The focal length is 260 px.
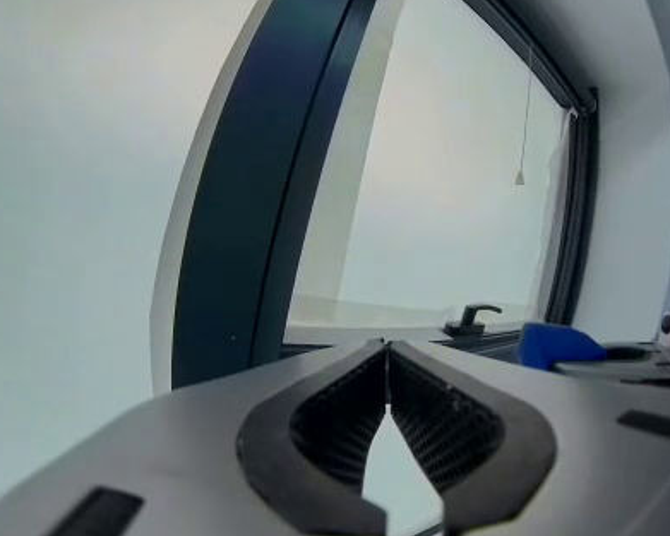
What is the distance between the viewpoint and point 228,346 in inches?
10.01

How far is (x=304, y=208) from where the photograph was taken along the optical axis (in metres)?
0.273

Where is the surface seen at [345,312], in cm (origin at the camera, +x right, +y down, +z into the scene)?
(1.6, 7.2, 42.4)

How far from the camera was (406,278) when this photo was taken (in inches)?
17.83

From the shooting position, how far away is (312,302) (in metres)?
0.398

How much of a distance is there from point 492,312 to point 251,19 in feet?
2.405

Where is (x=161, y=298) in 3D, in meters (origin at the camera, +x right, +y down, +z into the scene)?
(-0.203, 0.042, 0.291)

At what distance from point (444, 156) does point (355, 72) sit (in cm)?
22.3

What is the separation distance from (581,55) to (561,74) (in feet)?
0.512

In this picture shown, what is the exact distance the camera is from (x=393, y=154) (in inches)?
15.05

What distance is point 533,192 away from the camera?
556 mm

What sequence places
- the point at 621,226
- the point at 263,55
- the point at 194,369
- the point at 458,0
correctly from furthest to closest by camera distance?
the point at 621,226 > the point at 458,0 > the point at 194,369 > the point at 263,55

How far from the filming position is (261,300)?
0.278m

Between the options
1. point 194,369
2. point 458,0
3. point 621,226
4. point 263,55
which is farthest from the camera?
point 621,226

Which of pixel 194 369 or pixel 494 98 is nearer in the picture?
pixel 194 369

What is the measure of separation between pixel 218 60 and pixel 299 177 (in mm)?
181

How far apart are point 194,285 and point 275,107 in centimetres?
17.7

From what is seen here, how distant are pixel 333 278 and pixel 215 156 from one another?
24.6cm

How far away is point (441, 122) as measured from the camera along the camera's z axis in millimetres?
397

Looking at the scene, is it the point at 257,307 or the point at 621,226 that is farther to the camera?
the point at 621,226

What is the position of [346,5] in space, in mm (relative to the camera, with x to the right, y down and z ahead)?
(0, -299, 206)

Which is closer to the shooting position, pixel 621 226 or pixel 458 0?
pixel 458 0

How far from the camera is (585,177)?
1.760 feet
